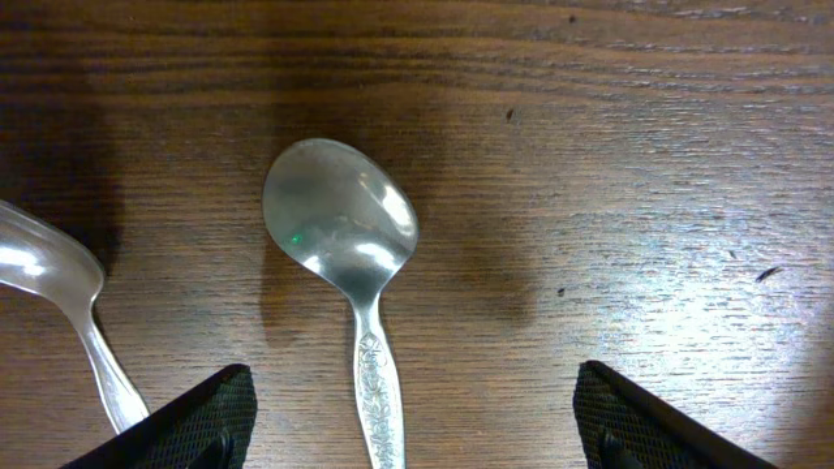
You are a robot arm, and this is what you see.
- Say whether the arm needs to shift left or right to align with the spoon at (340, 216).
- Left
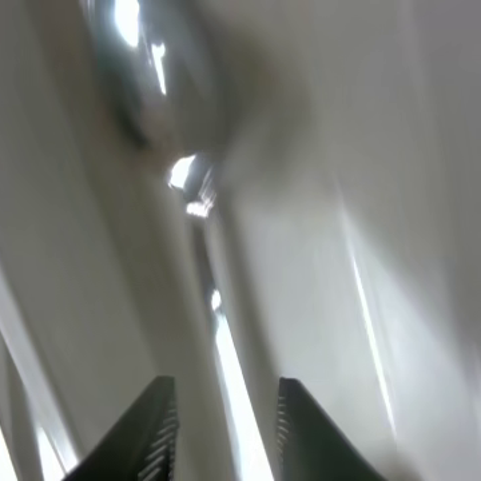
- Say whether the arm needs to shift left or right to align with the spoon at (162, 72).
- Left
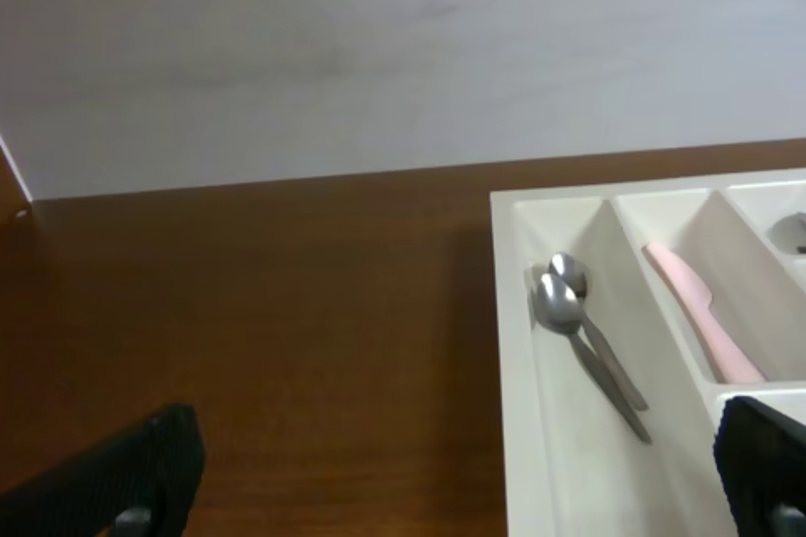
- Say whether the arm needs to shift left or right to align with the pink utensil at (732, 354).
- Right
